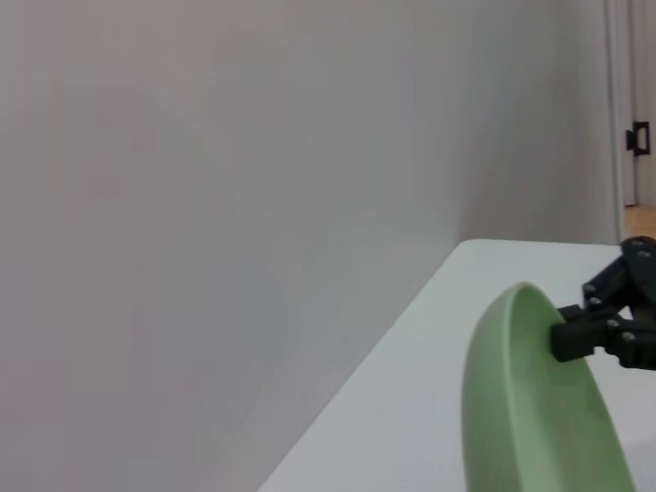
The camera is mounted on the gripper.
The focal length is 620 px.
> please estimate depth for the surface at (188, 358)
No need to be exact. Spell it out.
forty-three centimetres
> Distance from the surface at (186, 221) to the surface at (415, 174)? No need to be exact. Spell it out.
thirty-four centimetres
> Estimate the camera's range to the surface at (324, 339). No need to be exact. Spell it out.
fifty-seven centimetres
